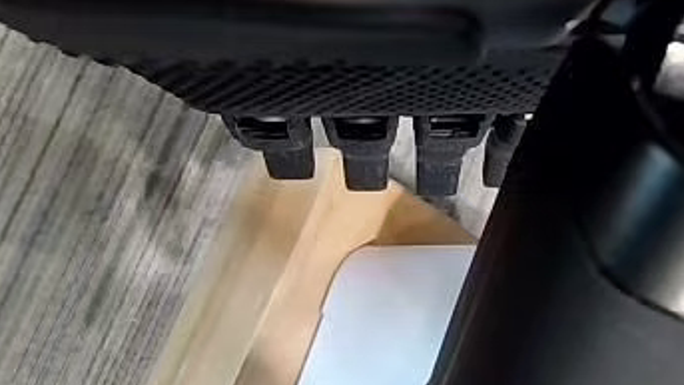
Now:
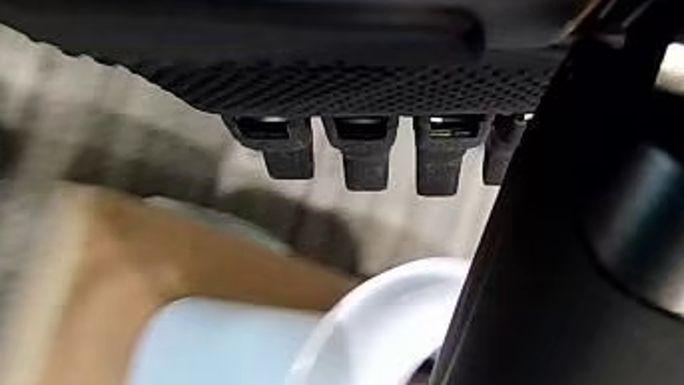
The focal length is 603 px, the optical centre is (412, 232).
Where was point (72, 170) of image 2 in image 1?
hidden
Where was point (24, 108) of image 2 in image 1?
hidden
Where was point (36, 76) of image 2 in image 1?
hidden
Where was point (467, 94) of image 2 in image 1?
on the gripper
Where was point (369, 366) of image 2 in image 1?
hidden
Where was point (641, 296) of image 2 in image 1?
on the gripper
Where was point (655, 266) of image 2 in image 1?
on the gripper
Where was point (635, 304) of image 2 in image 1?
on the gripper
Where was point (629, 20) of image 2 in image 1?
on the gripper
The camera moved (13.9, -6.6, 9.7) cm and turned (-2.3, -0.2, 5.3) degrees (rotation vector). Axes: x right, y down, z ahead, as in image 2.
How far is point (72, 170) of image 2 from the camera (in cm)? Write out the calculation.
Same point in image 1: hidden, so can't triangulate
Depth by eye ≈ 53.0 cm
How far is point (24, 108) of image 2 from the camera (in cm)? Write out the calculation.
Same point in image 1: hidden, so can't triangulate
Depth by eye ≈ 50.5 cm
